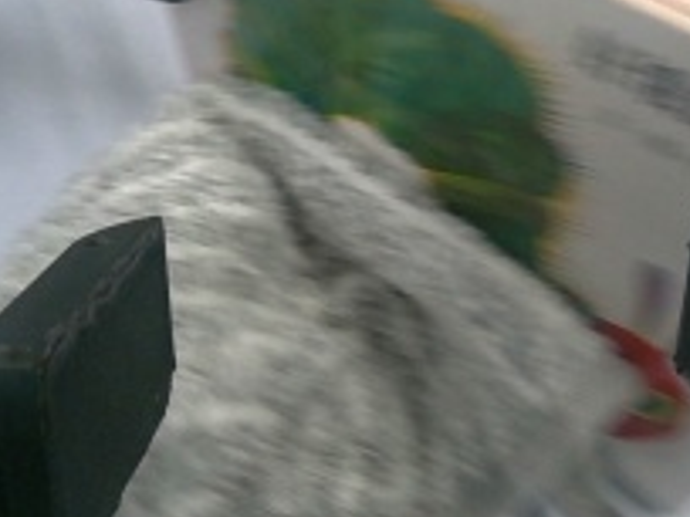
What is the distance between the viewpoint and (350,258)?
0.542 feet

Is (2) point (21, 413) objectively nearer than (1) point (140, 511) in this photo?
Yes

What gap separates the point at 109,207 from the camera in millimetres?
165

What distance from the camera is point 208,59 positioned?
0.198 meters

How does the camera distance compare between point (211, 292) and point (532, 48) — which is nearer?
point (532, 48)

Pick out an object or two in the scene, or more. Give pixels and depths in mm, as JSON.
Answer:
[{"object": "book", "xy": [664, 103], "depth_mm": 106}, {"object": "sock", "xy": [326, 356], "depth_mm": 161}]

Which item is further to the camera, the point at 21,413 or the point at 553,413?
the point at 553,413

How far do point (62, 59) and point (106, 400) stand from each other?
251 millimetres

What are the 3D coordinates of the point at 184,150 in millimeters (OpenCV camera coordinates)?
(-37, -25, 171)

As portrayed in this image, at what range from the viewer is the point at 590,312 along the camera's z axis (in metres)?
0.148

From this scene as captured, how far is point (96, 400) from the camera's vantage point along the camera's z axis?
0.249 ft

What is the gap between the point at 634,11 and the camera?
10.1cm

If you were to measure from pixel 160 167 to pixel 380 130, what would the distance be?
0.169 feet

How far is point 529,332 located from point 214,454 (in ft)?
0.217

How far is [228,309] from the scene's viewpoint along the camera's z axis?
0.158 meters

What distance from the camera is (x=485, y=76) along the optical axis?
0.422 ft

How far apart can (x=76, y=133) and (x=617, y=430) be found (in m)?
0.210

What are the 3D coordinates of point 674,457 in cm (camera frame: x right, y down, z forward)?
(7.2, 4.4, 16.1)
